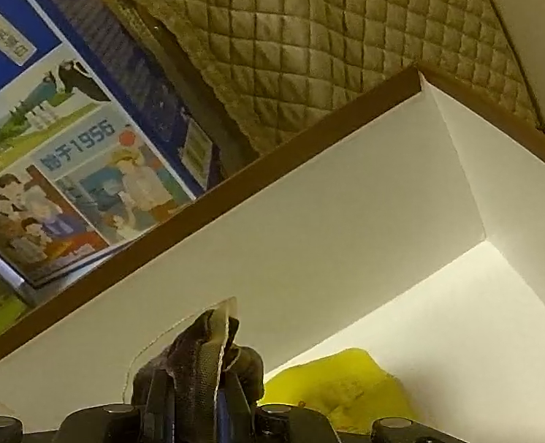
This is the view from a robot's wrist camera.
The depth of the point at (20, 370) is 0.27 meters.
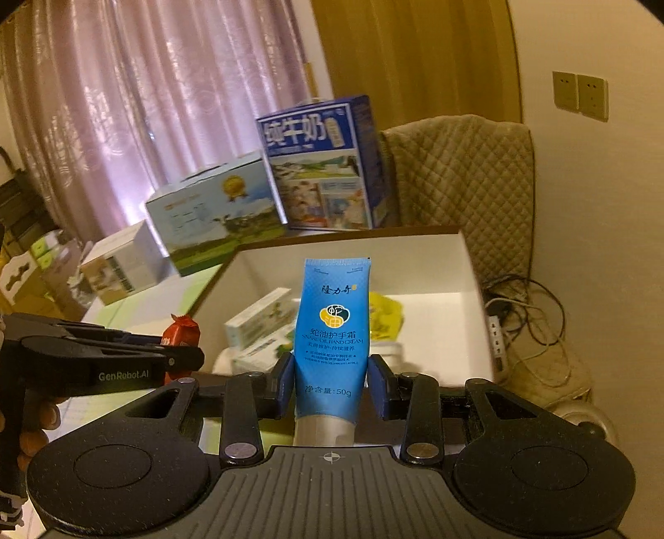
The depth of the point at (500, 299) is 0.80 meters.
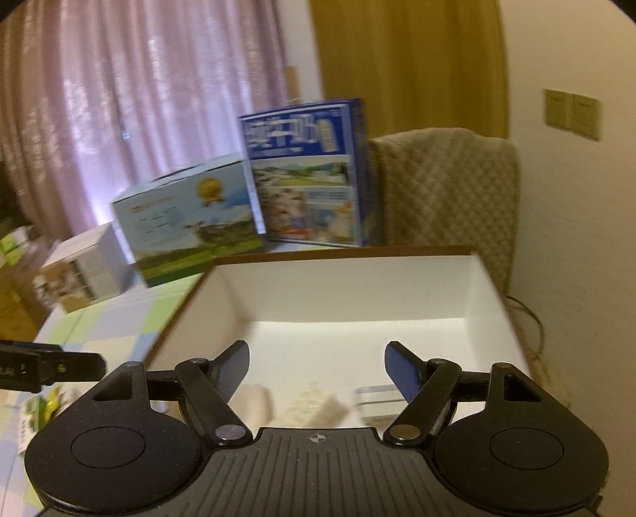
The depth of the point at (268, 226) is 0.64 meters.
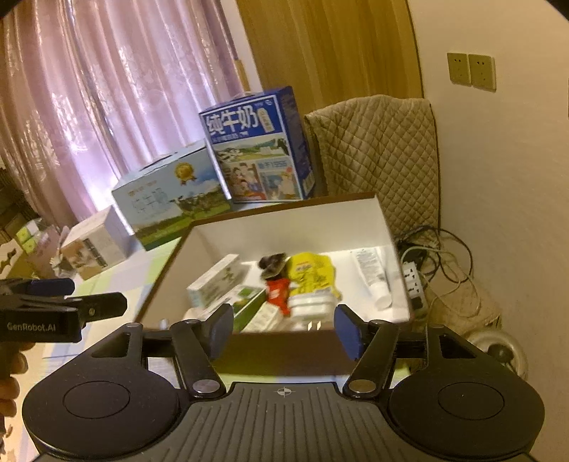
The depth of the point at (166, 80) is 1.19 meters.
